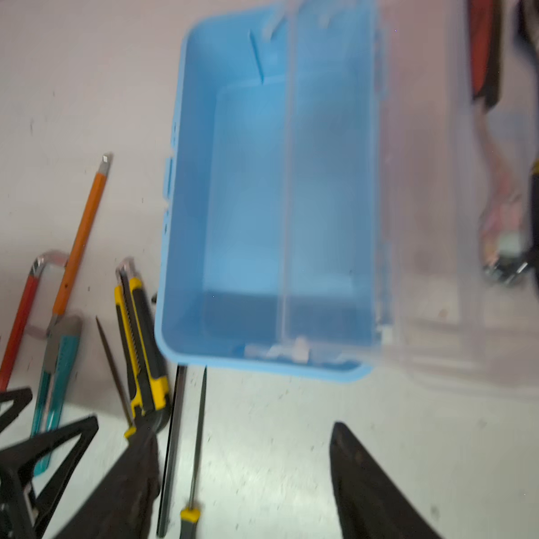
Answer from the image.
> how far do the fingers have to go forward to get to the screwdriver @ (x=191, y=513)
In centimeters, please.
Around 8.3 cm to go.
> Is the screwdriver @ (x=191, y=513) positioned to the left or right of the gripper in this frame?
left
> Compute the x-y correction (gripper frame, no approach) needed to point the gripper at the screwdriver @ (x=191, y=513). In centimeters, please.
It's 3.8 cm to the left and 20.7 cm down in the gripper's frame.
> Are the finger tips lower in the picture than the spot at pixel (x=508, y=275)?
Yes.
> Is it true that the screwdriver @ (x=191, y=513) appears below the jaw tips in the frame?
Yes.
